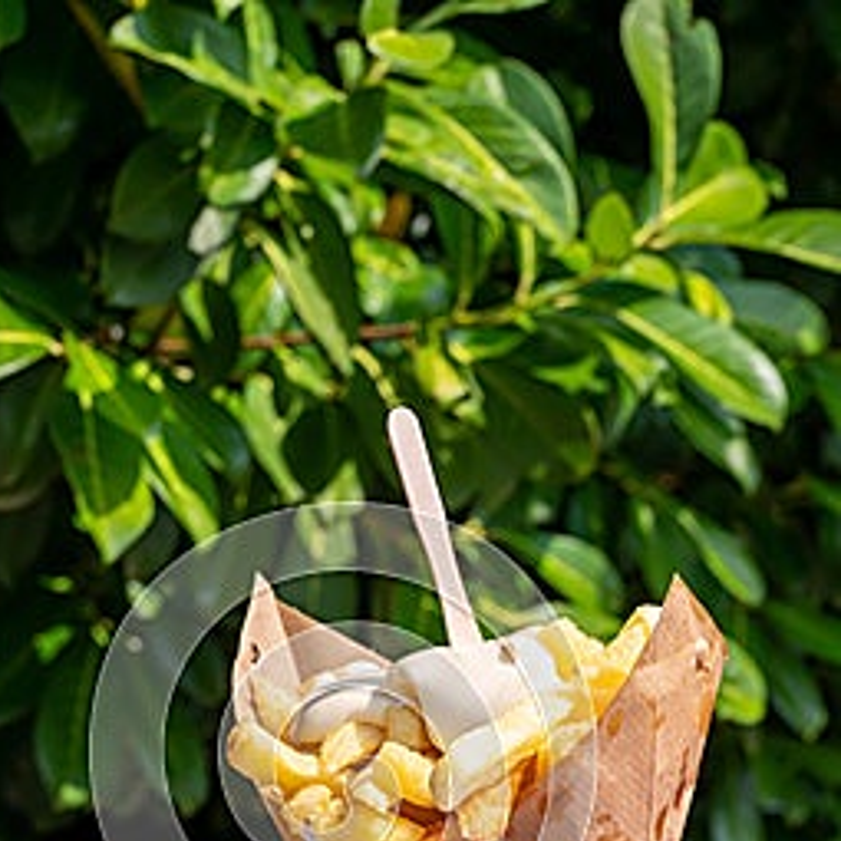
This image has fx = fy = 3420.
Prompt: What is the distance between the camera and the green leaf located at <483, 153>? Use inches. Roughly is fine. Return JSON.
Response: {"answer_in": 44}

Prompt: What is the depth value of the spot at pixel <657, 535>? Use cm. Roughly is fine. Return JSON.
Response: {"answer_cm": 132}

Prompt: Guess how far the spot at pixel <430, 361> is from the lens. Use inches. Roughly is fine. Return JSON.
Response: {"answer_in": 47}

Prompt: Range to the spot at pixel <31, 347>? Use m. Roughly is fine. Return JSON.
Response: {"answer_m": 1.08}

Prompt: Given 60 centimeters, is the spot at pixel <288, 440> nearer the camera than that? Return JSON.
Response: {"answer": false}

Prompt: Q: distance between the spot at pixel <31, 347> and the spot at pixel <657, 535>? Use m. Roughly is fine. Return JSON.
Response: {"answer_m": 0.33}

